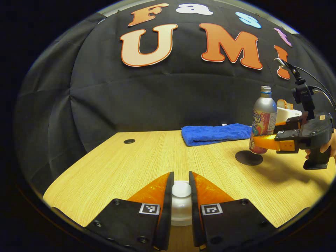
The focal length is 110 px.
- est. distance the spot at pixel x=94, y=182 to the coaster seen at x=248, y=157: 45 centimeters
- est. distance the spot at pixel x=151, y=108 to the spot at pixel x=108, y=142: 29 centimeters
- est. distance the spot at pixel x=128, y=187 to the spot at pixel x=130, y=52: 65 centimeters
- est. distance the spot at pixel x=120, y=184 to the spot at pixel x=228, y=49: 75 centimeters
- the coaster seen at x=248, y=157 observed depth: 26 centimeters
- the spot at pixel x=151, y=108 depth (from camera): 56 centimeters
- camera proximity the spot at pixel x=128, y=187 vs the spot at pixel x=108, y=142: the spot at pixel x=128, y=187
